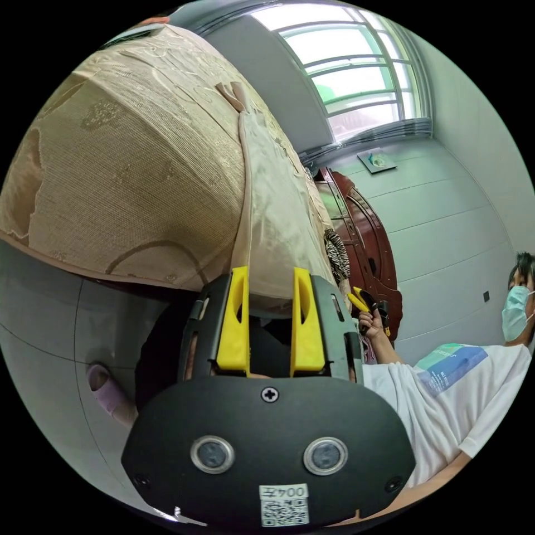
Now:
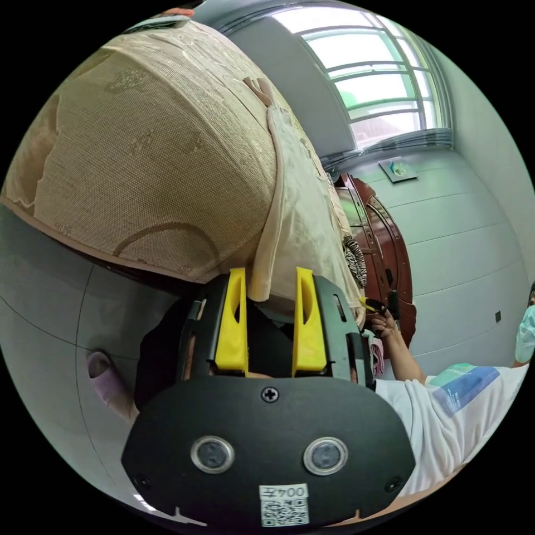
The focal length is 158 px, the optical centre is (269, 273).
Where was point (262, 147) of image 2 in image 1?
[230, 162]
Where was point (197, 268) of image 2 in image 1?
[181, 276]
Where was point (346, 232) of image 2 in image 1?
[327, 225]
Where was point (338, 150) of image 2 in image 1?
[316, 144]
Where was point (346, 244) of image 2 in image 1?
[328, 237]
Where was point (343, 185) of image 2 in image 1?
[322, 179]
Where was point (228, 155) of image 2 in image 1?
[197, 178]
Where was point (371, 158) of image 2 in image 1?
[350, 151]
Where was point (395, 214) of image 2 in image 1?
[375, 204]
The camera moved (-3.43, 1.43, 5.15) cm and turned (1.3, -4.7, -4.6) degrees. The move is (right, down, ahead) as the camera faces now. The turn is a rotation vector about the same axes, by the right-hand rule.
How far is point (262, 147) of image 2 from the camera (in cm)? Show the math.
Same point in image 1: (230, 162)
Lens distortion: too large to triangulate
Depth by eye ≈ 32.4 cm
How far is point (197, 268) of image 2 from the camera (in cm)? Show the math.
Same point in image 1: (181, 276)
Lens distortion: too large to triangulate
Depth by eye ≈ 40.0 cm
